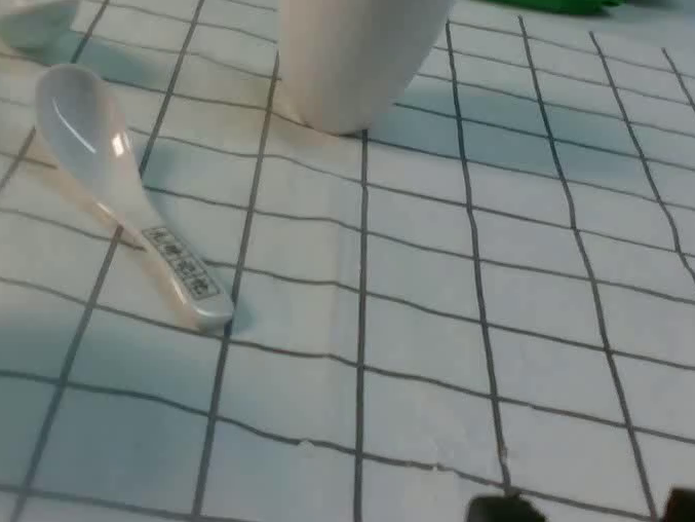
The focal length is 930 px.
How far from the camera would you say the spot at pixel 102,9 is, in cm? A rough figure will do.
Around 48cm.

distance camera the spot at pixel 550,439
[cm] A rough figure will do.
Somewhere near 32cm.

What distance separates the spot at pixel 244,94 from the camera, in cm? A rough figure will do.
Depth: 45cm.

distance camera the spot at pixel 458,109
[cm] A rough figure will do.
I'd estimate 49cm.

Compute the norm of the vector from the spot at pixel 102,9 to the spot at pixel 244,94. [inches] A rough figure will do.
Around 4in.

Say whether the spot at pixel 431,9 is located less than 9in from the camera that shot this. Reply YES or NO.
NO

